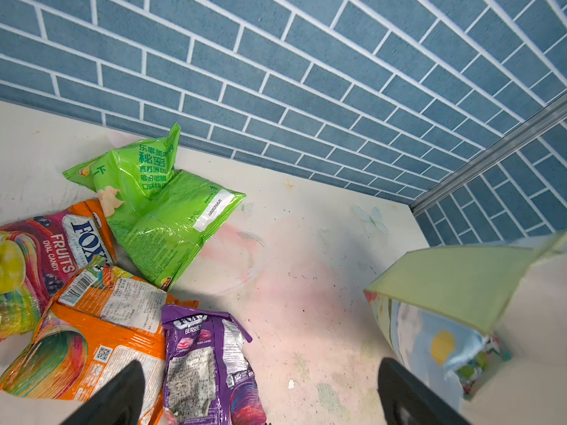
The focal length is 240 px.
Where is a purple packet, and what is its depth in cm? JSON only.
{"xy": [202, 360], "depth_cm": 25.4}
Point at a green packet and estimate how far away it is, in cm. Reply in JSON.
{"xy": [157, 206], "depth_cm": 29.7}
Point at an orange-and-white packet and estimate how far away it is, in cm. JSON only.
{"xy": [102, 323], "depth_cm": 23.6}
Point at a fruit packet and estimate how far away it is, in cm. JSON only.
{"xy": [10, 272], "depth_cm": 23.0}
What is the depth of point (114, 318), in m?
0.25
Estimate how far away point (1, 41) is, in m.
0.32
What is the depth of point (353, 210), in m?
0.62
